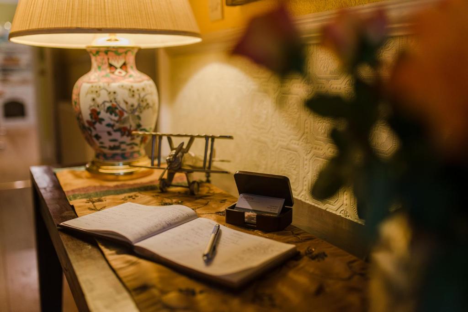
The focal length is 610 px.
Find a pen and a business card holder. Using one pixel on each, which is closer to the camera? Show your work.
Pen: at (211, 244), depth ~ 97.8 cm
Business card holder: at (263, 190), depth ~ 112.8 cm
Compare the depths: 97.8 < 112.8
Closer to the camera: pen
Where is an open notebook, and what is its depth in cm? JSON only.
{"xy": [184, 241], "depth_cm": 101.5}
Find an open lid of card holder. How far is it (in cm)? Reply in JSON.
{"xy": [265, 186], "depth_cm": 111.9}
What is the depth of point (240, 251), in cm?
97.4
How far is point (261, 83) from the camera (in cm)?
149.1
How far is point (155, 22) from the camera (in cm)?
130.4
